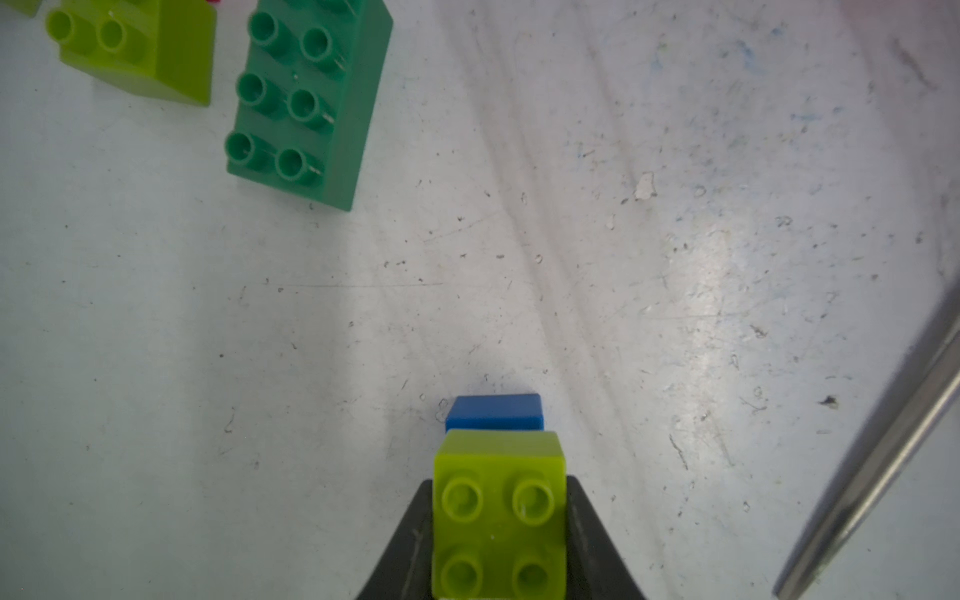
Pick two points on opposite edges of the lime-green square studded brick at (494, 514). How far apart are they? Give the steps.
Actual size ≈ 2.9 cm
Opposite edges: (433, 514), (566, 515)
Size in the image = √((566 − 433)² + (515 − 514)²) = 133 px
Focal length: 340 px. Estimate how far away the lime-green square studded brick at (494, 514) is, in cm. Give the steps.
Depth = focal length × actual size / size in the image = 340 × 2.9 / 133 = 7.4 cm
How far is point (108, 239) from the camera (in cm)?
11.7
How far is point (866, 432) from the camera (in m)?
0.116
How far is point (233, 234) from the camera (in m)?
0.116
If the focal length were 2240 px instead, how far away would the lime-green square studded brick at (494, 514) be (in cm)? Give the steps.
Depth = focal length × actual size / size in the image = 2240 × 2.9 / 133 = 48.8 cm
